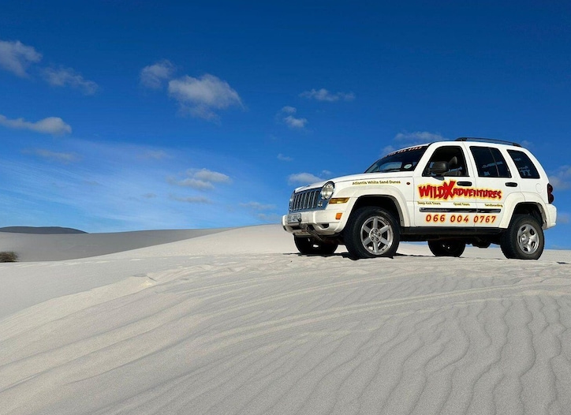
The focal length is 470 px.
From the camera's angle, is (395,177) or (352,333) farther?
(395,177)

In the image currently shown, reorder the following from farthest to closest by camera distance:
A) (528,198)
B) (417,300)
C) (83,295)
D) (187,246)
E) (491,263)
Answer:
(187,246), (528,198), (491,263), (83,295), (417,300)

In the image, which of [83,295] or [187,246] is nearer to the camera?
[83,295]

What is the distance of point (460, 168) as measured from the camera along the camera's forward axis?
29.6 feet

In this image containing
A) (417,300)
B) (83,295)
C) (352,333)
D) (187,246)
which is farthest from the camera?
(187,246)

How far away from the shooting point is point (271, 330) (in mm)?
3920

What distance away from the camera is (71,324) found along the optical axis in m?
4.92

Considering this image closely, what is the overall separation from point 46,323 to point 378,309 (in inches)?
137

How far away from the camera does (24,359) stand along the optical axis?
415 centimetres

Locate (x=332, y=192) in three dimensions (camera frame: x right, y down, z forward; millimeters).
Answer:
(812, -252, 8181)

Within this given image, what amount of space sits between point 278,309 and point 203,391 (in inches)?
67.4

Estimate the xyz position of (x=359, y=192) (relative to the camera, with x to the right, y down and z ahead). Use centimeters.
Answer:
(128, -25, 817)

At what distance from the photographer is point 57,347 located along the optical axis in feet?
14.3

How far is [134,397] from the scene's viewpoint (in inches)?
121

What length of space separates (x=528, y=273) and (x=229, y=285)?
3950 mm

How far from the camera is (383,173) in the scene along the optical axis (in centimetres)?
849

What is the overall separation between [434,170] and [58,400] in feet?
21.7

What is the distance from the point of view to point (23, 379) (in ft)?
12.3

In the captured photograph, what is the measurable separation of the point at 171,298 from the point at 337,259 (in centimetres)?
357

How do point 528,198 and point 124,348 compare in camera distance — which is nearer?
point 124,348

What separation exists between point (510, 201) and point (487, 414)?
7.73 meters

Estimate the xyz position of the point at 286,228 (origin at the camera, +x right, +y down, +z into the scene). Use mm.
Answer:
(25, 417, 9459)

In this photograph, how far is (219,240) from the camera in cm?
2256
